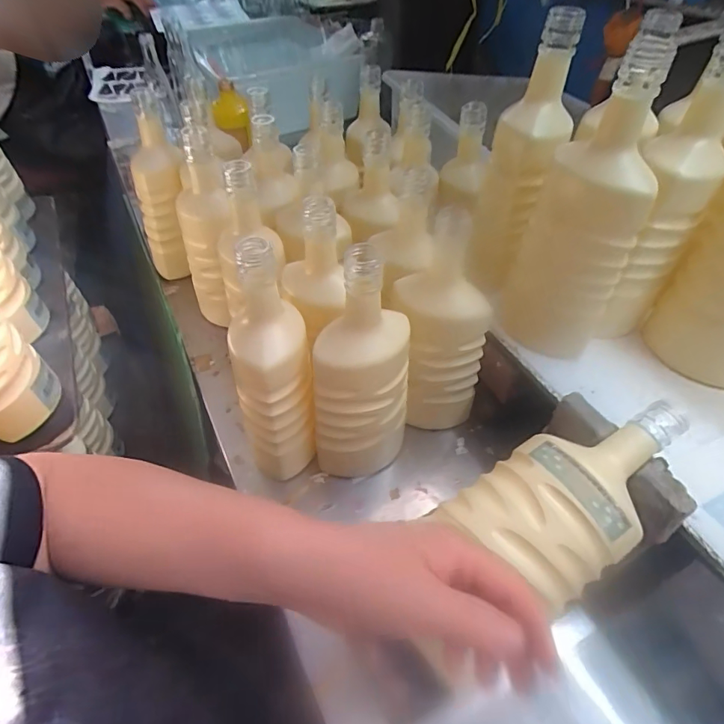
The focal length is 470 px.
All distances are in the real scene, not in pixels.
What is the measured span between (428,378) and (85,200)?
3.730ft

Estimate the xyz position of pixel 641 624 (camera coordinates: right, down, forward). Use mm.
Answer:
(238, 224, 400)

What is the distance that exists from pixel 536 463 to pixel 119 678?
29.4 centimetres

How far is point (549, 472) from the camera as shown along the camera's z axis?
0.335m

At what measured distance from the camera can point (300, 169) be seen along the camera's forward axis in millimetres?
480

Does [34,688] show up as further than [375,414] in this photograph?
No

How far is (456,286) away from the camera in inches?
16.74

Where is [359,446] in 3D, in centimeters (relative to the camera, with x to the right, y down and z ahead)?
(-0.3, 8.2, 45.9)

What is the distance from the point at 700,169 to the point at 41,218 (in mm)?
871

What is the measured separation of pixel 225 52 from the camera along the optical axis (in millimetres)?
1039

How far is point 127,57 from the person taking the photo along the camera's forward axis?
107.0cm

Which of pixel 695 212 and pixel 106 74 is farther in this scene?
pixel 106 74

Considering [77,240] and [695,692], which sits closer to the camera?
[695,692]

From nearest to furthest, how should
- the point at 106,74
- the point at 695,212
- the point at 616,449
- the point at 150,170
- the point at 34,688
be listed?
the point at 34,688, the point at 616,449, the point at 695,212, the point at 150,170, the point at 106,74

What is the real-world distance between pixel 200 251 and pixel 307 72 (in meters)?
0.467

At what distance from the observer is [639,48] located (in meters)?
0.326

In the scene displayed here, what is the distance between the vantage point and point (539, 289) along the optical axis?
453 millimetres

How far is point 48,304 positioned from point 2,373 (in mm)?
235

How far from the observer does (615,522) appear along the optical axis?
0.319 m

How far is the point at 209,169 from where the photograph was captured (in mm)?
514

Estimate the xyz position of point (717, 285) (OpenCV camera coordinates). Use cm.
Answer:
(30.4, -6.6, 40.0)

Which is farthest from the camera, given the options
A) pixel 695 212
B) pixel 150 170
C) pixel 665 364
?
pixel 150 170

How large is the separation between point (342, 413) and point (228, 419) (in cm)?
19.0
